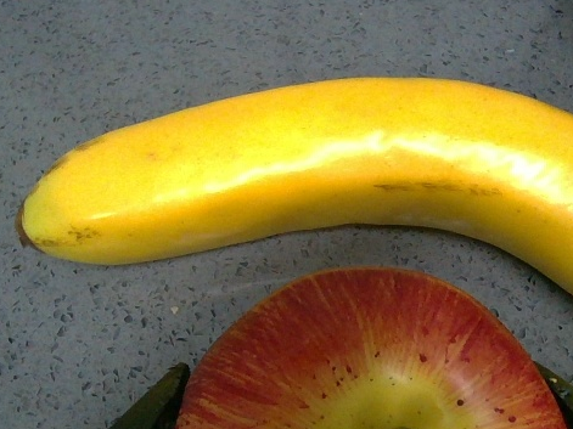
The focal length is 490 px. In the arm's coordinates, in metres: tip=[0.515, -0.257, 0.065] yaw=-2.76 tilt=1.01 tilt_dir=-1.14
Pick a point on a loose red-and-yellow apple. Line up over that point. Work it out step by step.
Loose red-and-yellow apple: pixel (374, 421)
Spot straight below the gripper: (347, 371)
Error right in the image: about 0.003 m
Error up in the image: about -0.015 m
Image right, in the arm's axes = (cos(yaw), sin(yaw)) = (cos(-2.76), sin(-2.76)) = (-0.928, -0.372)
Image up, in the arm's axes = (-sin(yaw), cos(yaw)) = (0.372, -0.928)
Move = error right * image right + error up * image up = 0.003 * (-0.928, -0.372) + (-0.015) * (0.372, -0.928) = (-0.008, 0.013) m
New position = tip + move = (0.515, -0.257) + (-0.008, 0.013) = (0.507, -0.244) m
Distance to move = sqrt((-0.008)^2 + 0.013^2) = 0.015 m
Lined up before the move (within 0.02 m)? 0.015 < 0.02, so yes
